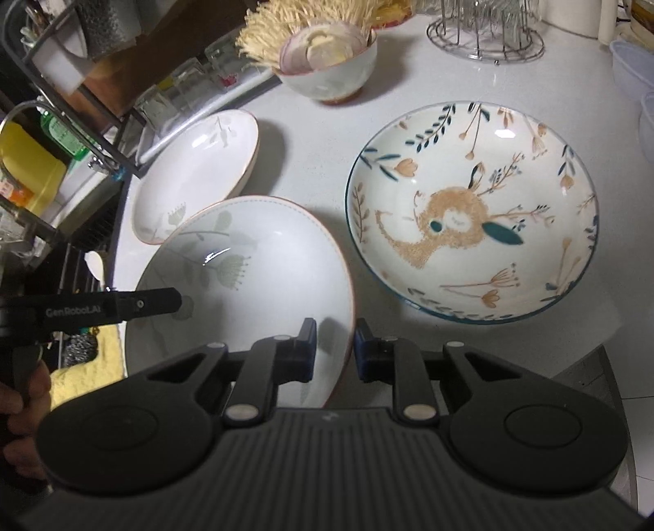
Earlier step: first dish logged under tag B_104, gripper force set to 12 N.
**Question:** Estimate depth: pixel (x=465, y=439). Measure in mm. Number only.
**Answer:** 44

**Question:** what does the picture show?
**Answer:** A black gripper in front of several patterned white dishes on a kitchen counter, next to a sink.

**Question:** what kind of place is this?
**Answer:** It looks like a kitchen, with a white counter beside a sink.

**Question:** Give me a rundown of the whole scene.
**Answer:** A black two-jaw gripper is held over a pale counter with three decorated white dishes on it, one of them showing an orange-tan animal and leaves. Behind them are a bowl of pale stick-like pieces, some glasses and a round wire rack. On the left there's a sink area with a tap, a yellow cloth and part of a hand holding a black handle.

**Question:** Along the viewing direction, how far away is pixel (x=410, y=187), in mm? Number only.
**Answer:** 224

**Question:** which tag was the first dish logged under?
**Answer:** Tag B_104

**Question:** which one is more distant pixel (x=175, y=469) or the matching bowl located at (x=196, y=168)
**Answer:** matching bowl located at (x=196, y=168)

